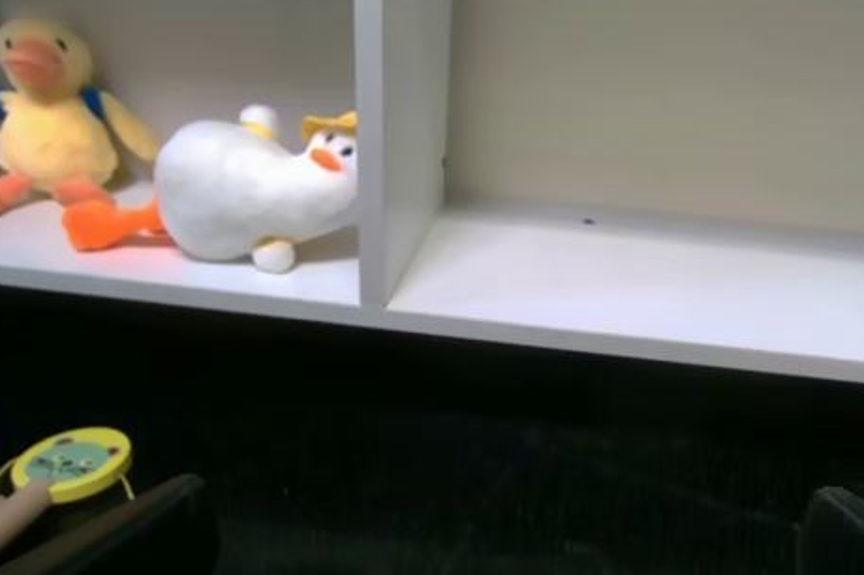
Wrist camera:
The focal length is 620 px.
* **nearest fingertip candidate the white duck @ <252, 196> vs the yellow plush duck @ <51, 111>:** the white duck
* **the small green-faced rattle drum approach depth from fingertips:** 12 centimetres
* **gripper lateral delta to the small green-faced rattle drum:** left 22 centimetres
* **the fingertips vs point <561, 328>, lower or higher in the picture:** lower
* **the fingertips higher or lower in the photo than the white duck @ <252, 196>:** lower
